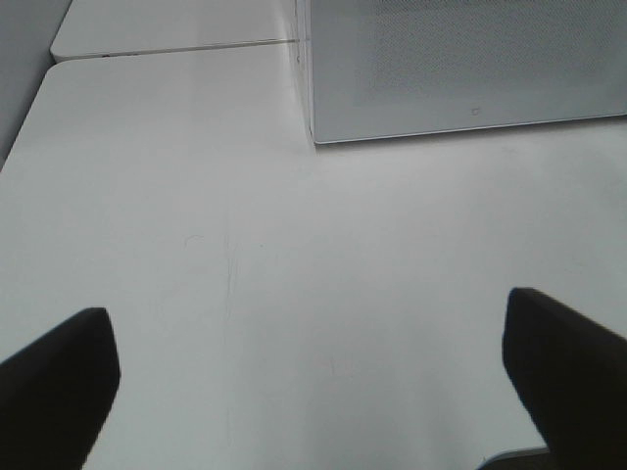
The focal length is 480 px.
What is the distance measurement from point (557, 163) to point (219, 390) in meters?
0.40

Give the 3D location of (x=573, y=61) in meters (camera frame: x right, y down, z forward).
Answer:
(0.256, -0.149, 0.478)

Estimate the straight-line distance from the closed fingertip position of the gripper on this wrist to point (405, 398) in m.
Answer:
0.26

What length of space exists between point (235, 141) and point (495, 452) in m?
0.39

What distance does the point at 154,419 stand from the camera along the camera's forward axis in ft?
1.15

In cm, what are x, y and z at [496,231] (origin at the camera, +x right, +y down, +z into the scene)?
(17.1, 1.7, 45.0)

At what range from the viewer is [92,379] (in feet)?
0.35

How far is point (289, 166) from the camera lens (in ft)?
1.72

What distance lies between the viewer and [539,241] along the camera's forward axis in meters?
0.44

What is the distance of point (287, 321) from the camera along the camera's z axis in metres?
0.40

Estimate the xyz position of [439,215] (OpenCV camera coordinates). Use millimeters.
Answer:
(123, 2, 466)

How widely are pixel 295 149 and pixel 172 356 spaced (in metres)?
0.26

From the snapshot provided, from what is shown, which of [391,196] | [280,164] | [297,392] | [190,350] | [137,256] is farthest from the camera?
[280,164]

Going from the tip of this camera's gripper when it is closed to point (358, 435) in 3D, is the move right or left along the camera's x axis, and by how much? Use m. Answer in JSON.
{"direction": "right", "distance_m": 0.032}

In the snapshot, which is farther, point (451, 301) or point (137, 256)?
point (137, 256)

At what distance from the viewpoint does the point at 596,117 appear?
0.54 meters

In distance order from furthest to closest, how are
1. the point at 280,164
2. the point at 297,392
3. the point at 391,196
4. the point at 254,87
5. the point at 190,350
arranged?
the point at 254,87, the point at 280,164, the point at 391,196, the point at 190,350, the point at 297,392

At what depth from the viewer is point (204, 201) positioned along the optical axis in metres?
0.49

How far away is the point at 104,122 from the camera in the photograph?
1.938ft

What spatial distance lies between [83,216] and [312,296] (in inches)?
9.84

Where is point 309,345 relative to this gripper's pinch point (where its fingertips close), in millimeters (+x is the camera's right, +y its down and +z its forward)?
(-2, 73, 263)

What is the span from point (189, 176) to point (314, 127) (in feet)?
0.47

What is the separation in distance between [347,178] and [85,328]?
41.4cm

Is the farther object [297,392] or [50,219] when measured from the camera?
[50,219]

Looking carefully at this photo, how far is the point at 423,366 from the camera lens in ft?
1.21

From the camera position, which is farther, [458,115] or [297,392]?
[458,115]

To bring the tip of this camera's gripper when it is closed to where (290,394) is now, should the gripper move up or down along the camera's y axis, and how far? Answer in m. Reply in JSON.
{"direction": "down", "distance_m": 0.102}
